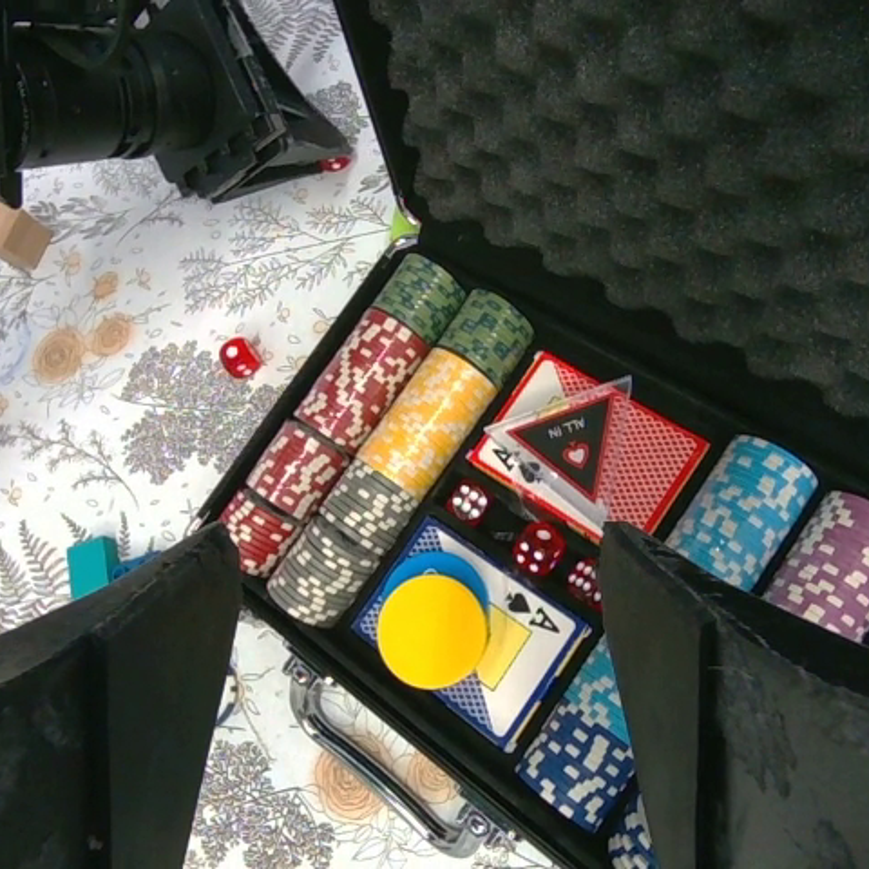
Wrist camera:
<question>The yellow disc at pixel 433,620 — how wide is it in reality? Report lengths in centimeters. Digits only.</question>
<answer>5</answer>
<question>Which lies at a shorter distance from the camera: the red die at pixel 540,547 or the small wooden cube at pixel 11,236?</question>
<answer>red die</answer>
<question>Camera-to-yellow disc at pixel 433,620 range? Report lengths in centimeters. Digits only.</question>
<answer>35</answer>
